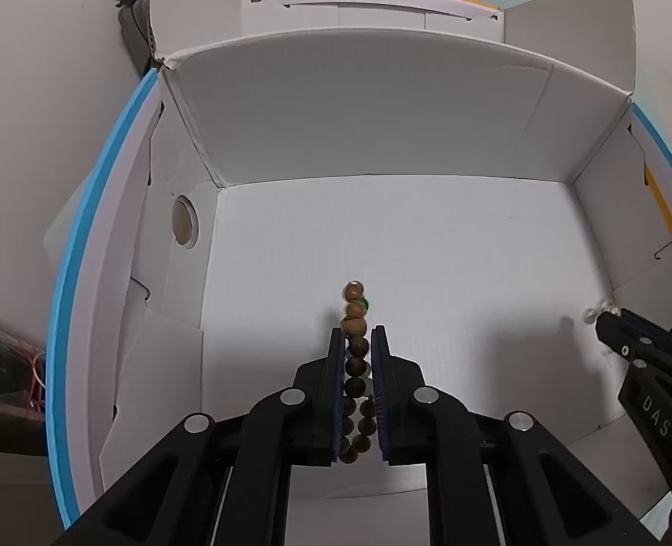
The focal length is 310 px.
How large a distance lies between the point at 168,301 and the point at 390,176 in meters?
0.180

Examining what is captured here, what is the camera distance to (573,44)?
167 millimetres

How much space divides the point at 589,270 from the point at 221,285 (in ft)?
0.950

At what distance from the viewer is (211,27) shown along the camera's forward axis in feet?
0.598

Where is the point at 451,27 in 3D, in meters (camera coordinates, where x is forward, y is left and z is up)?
(0.280, -0.143, 0.315)

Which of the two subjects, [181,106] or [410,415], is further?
[181,106]

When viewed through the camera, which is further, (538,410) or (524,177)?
(524,177)

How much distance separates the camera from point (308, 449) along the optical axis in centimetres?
6.1

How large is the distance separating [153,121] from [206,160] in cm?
7.3

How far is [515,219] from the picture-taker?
0.214m

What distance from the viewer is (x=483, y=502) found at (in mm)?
38

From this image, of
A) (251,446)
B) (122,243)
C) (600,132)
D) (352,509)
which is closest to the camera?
(251,446)

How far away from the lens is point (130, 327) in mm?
113

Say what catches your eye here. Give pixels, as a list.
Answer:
- wooden bead bracelet (356, 338)

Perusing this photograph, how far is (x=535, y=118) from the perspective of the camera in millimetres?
168

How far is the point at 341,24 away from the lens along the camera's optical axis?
28.1 centimetres

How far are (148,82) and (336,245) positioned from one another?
0.157 m

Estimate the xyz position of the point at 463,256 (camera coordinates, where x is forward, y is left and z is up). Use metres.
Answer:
(0.202, -0.089, 0.011)
